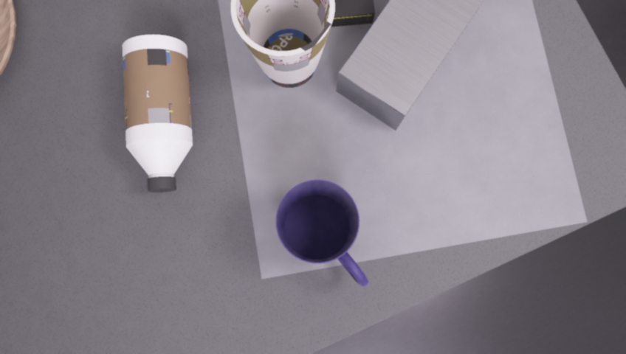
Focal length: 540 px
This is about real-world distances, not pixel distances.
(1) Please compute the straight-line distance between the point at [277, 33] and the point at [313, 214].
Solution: 0.21 meters
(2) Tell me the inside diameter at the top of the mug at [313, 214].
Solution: 0.08 meters
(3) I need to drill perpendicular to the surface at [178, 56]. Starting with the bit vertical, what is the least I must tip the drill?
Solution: 59°
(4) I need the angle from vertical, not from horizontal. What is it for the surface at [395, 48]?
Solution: 90°
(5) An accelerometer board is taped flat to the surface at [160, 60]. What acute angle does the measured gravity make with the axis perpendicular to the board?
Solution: 23°
